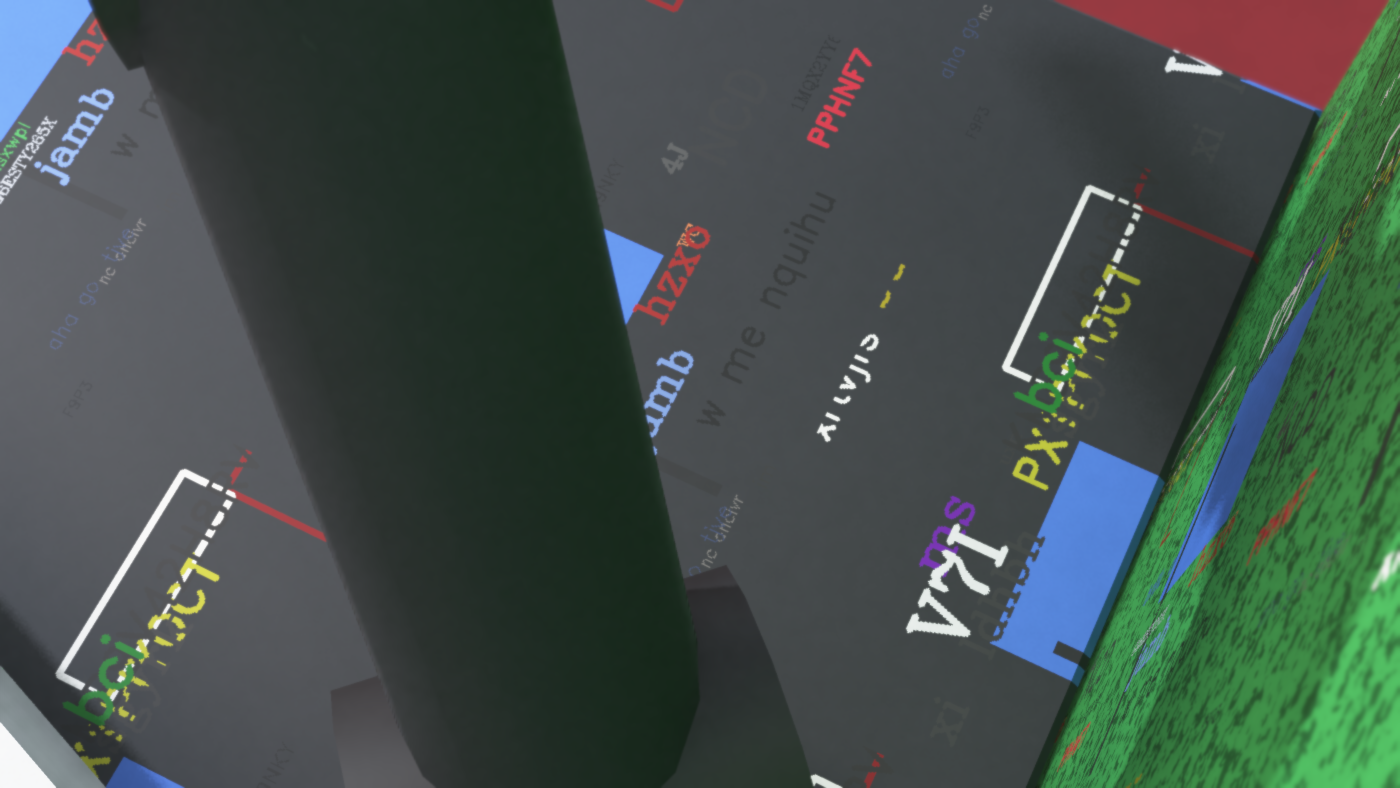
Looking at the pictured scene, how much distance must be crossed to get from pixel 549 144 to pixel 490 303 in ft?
0.06

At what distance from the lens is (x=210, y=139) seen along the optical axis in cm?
20.4

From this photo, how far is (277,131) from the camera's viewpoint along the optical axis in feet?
0.65

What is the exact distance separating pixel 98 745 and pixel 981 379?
21.5 cm

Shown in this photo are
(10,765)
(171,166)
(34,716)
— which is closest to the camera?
(10,765)

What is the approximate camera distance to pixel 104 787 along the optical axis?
0.43m

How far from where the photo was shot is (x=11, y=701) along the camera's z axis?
0.40m

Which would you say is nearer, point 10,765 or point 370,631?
point 370,631

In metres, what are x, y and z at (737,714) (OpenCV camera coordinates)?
(0.005, 0.045, 0.279)

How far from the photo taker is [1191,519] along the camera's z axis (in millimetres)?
375

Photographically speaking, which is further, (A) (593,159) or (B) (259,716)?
(A) (593,159)

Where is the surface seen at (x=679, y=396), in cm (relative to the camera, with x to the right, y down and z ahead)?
(-0.5, 0.1, 46.4)

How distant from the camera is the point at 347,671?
440mm

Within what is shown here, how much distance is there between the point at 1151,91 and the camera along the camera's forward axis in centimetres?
49.4

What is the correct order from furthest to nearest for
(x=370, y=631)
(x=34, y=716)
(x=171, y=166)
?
(x=171, y=166) > (x=34, y=716) > (x=370, y=631)

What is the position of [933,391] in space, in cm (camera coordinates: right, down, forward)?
(5.4, -0.1, 46.5)

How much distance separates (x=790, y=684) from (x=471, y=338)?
0.778ft

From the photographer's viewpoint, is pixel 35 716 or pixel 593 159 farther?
pixel 593 159

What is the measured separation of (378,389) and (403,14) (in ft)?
0.15

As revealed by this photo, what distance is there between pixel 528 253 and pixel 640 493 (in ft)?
0.15

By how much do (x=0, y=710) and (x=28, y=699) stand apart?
63 mm

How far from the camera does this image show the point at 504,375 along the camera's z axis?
0.730 ft

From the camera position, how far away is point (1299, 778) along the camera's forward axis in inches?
7.00
